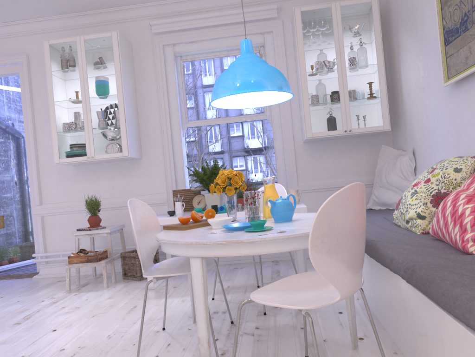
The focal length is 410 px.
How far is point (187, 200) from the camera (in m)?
4.254
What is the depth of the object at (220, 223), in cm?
238.1
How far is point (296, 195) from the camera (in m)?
3.821
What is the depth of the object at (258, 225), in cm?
208.2
